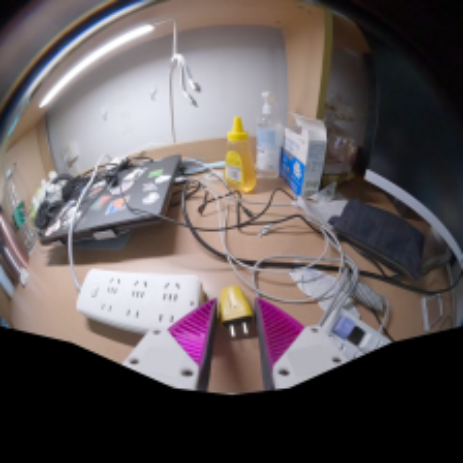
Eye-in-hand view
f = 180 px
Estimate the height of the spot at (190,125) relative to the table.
approx. 0.101 m

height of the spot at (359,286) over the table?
approx. 0.022 m

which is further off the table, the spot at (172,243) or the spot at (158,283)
the spot at (158,283)

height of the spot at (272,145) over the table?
approx. 0.082 m

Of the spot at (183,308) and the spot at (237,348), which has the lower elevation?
the spot at (237,348)

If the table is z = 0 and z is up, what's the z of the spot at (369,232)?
approx. 0.034 m

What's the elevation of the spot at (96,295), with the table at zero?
approx. 0.030 m

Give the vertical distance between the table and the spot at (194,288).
approx. 0.030 m

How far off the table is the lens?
approx. 0.195 m

